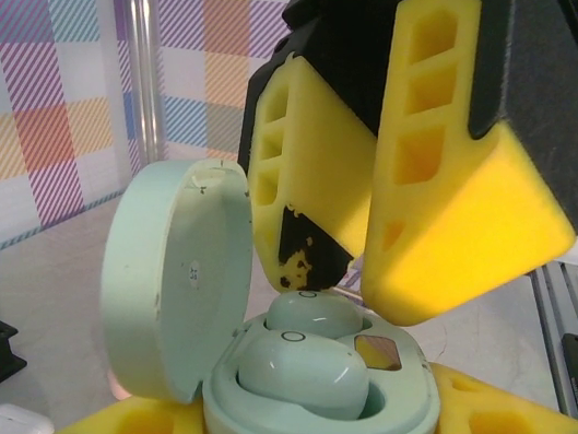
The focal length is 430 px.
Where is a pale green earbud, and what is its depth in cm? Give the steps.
Location: (311, 372)
Opposite edges: (245, 350), (367, 391)
Apparent size = √((367 − 245)² + (391 − 350)²) = 129 px
Actual size ≈ 2.0 cm
Distance from the camera = focal length × actual size / apparent size = 430 × 2.0 / 129 = 6.7 cm
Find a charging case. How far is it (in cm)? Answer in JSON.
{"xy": [178, 253], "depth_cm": 6.7}
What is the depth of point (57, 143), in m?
0.669
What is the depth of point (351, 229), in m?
0.117
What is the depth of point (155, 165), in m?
0.063
